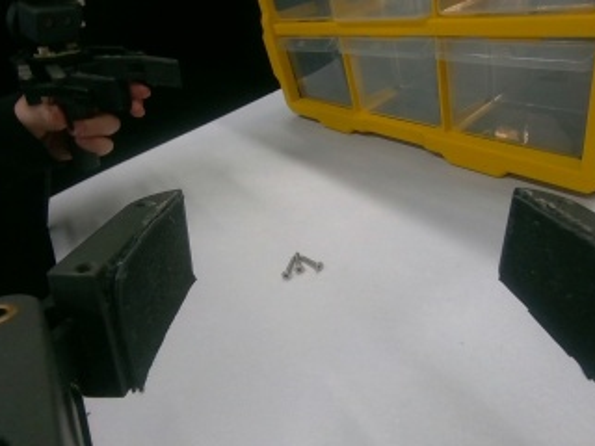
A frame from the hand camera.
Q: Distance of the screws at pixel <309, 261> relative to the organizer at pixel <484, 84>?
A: 191 mm
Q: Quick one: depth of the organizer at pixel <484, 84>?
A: 303 mm
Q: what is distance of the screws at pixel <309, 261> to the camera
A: 306 mm
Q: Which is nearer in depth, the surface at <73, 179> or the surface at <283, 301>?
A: the surface at <283, 301>
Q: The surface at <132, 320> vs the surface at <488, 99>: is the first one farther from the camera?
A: no
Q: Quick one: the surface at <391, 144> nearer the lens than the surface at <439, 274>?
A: no
